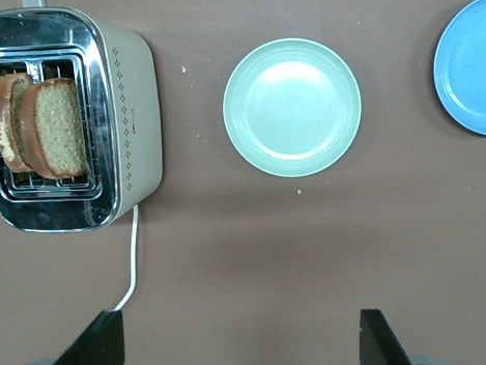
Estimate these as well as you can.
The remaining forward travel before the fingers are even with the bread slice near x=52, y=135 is 25.4 centimetres.
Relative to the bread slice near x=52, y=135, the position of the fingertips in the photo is lower.
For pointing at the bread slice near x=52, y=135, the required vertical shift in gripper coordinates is up.
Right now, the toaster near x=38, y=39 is 39.9 centimetres from the gripper tips.
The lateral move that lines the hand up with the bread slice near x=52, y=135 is 21.4 centimetres left.
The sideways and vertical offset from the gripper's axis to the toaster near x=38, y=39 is 23.4 centimetres left and 17.3 centimetres up.
